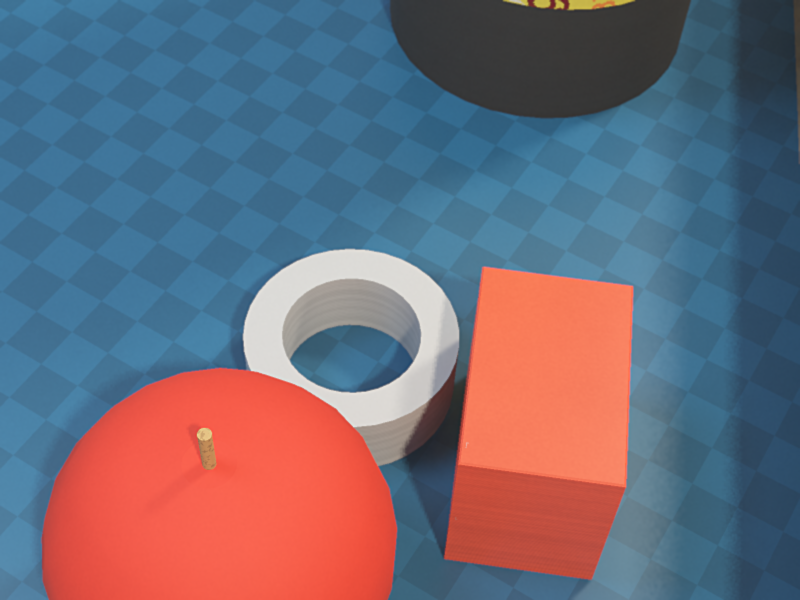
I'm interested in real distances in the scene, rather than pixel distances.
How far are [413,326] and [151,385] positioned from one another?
0.078 meters

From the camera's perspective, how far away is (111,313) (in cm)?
32.3

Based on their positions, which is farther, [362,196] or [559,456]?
[362,196]

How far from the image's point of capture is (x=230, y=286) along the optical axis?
329 mm

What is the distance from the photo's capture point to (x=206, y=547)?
0.726ft

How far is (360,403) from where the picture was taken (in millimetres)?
288

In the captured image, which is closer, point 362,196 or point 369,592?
point 369,592

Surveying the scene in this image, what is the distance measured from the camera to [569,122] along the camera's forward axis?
1.206 ft

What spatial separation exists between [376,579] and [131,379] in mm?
99

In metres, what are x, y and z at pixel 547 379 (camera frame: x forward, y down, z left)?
(0.264, 0.016, -0.030)

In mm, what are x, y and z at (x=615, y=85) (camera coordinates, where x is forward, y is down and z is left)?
(364, -60, -60)

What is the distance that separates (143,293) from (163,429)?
0.099m

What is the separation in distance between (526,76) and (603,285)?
97 millimetres

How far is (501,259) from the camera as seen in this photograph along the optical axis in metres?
0.338

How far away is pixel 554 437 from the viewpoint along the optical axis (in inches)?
10.09

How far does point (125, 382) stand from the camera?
31.1 centimetres

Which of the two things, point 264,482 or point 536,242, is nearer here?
point 264,482
